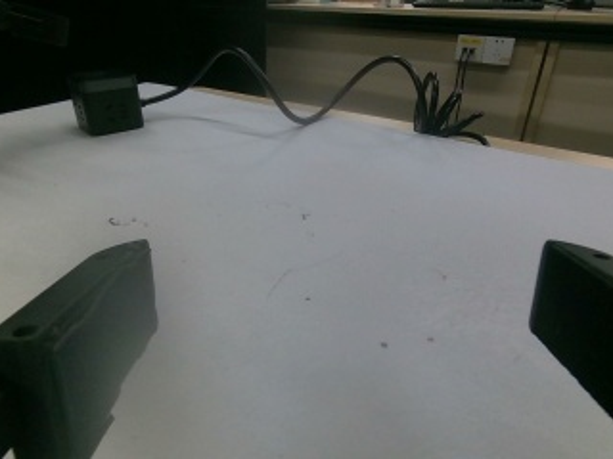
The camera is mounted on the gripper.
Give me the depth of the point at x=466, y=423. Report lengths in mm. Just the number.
152

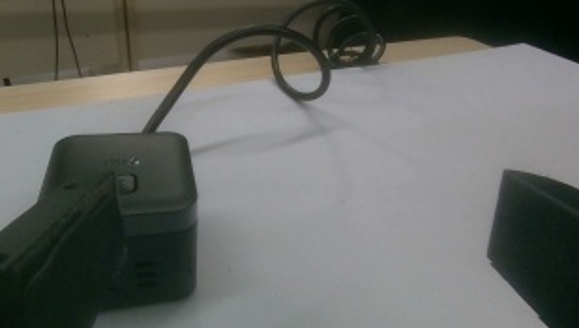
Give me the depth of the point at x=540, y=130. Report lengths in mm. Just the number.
391

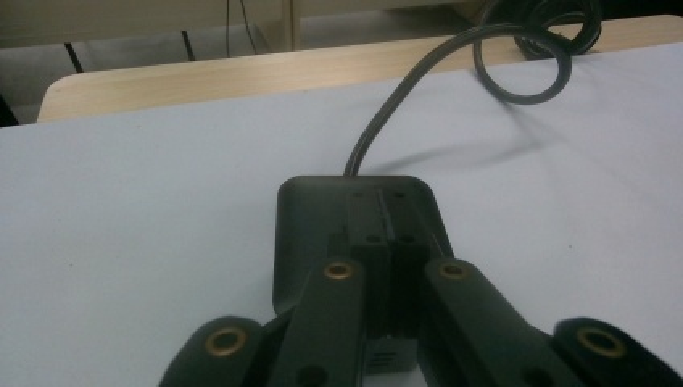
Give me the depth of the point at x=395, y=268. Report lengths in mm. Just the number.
81

